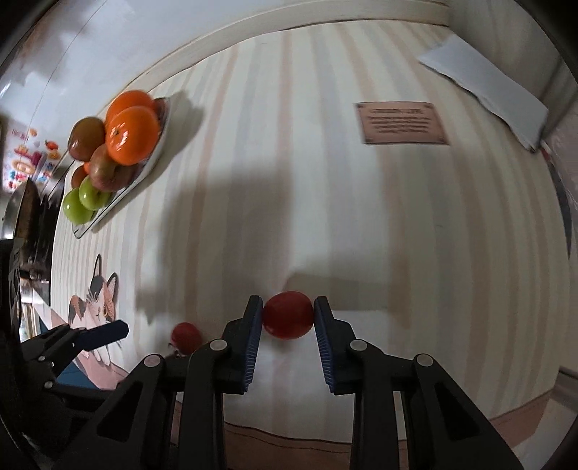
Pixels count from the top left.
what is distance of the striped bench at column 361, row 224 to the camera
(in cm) 14.4 centimetres
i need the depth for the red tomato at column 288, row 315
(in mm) 112 millimetres
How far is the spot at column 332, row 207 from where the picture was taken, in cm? 15.1 centimetres
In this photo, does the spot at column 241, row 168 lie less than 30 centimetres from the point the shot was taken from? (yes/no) Yes
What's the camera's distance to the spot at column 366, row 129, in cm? 15.4 centimetres
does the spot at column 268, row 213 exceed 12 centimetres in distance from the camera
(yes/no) Yes
